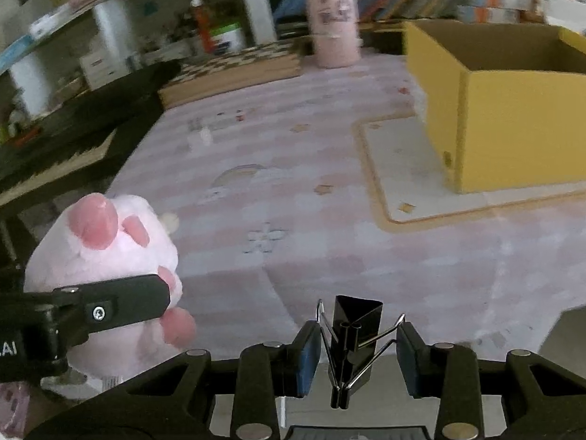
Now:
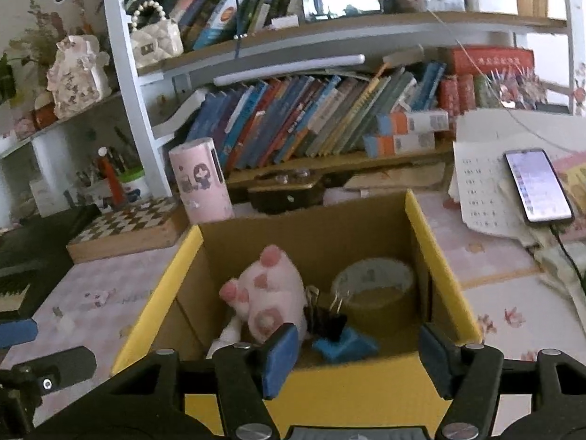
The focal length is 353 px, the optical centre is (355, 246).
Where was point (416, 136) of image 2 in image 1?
[504, 11]
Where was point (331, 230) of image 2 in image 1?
[512, 42]
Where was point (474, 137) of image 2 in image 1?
[558, 15]
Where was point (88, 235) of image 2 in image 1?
[188, 76]
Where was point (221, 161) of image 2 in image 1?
hidden
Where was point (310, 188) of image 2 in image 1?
hidden
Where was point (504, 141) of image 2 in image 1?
[582, 22]
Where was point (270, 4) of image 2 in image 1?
out of view
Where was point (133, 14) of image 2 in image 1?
out of view
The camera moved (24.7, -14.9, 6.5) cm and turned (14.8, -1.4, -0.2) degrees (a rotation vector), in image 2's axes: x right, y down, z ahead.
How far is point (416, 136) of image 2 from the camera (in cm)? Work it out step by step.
Same point in image 1: (504, 11)
Lens distortion: too large to triangulate
Depth by eye ~ 68.6 cm
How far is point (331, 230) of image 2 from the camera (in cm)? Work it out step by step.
Same point in image 1: (512, 42)
Lens distortion: too large to triangulate
Depth by eye ~ 36.7 cm
